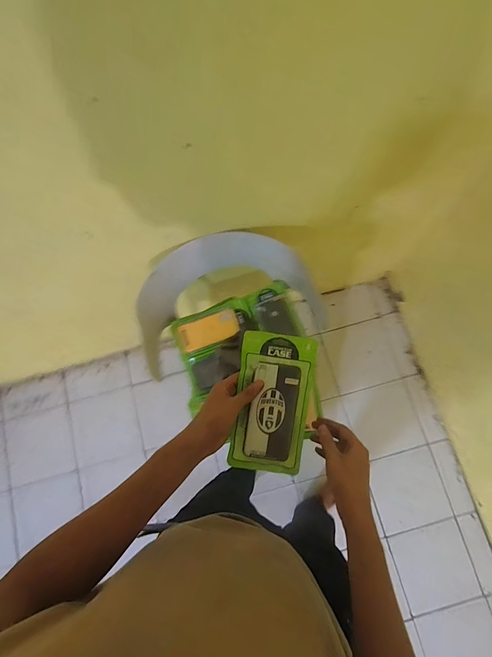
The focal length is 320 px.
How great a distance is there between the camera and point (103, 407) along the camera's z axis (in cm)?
141.5

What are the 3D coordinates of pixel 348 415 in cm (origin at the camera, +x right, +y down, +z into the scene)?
(45.4, 38.9, 136.1)

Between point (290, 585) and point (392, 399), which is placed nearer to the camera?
point (290, 585)

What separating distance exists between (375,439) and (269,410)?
1.066 metres

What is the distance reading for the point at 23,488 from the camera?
134.1cm

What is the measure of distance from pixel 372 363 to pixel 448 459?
497mm

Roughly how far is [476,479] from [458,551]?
29.9cm

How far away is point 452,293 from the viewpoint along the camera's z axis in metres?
1.052

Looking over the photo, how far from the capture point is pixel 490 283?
932 millimetres

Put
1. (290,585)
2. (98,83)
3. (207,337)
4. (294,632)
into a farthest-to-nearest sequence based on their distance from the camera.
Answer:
(207,337), (98,83), (290,585), (294,632)

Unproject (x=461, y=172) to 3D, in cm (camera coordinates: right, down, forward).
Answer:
(61.9, -44.0, 91.0)

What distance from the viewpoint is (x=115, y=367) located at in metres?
1.455

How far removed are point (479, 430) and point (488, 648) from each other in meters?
0.829

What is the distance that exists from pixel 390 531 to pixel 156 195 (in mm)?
1441

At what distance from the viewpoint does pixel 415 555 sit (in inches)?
46.71

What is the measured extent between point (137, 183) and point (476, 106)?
2.840 ft

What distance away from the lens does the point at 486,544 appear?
3.793 feet

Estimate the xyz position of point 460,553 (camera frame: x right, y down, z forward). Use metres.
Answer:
(0.854, 0.897, 1.166)

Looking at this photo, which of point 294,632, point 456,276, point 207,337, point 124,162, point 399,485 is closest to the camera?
point 294,632

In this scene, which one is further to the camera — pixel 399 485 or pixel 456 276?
pixel 399 485

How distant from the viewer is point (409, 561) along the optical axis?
1.178 m

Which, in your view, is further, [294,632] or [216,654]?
[294,632]

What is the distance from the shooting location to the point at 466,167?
2.947 feet
